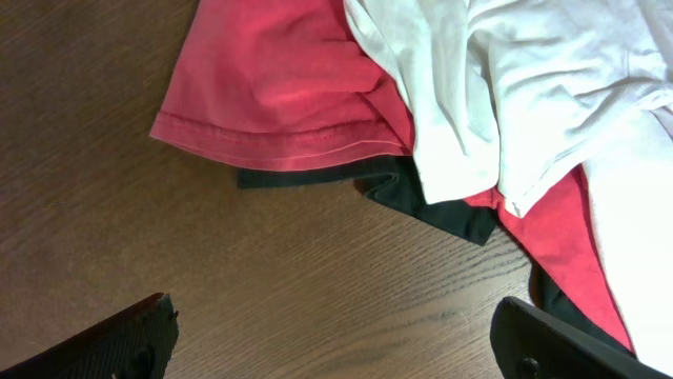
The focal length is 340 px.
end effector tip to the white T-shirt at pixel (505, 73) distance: 0.15 m
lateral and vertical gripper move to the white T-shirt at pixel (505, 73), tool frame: right: 0.09 m, up: 0.05 m
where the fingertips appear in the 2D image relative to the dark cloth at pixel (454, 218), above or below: below
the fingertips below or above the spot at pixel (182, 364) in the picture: above
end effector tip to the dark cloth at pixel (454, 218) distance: 0.13 m
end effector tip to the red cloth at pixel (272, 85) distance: 0.14 m
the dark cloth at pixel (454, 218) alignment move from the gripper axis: right: 0.07 m, down: 0.03 m
